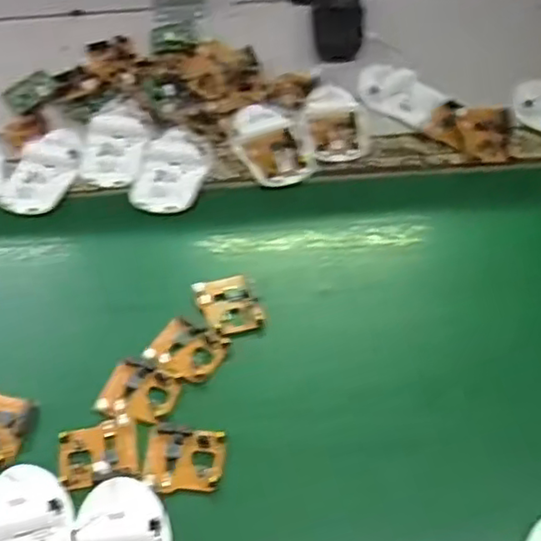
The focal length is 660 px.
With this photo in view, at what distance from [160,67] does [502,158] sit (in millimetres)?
322

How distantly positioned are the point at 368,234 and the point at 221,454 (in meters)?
0.225

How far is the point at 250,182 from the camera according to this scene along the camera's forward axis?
57.5 centimetres

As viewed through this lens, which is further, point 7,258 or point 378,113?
point 378,113

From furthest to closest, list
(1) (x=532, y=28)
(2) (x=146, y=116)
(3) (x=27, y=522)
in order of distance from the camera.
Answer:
(1) (x=532, y=28)
(2) (x=146, y=116)
(3) (x=27, y=522)

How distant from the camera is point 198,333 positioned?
0.477 metres

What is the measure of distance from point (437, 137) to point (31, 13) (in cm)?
47.1

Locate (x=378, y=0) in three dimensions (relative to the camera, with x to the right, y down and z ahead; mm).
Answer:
(111, -280, 723)

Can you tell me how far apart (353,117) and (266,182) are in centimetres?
11.2

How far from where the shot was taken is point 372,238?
0.547 metres

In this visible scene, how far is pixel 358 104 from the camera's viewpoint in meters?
0.623

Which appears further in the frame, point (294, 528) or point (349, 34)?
point (349, 34)

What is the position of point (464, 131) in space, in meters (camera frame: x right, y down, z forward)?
(0.166, -0.118, 0.593)

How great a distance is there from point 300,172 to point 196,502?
0.961 ft

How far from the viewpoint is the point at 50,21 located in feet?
2.441

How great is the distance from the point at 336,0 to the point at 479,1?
20.1cm

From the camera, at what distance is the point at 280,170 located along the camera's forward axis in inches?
22.72

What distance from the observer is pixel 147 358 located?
0.467 m

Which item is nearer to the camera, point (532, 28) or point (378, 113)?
point (378, 113)

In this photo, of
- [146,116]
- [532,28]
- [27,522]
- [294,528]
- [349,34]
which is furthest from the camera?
[532,28]

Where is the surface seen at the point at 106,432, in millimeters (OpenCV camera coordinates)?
(-111, 109, 431)

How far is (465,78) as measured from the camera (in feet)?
2.834

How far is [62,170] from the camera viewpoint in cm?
58.7
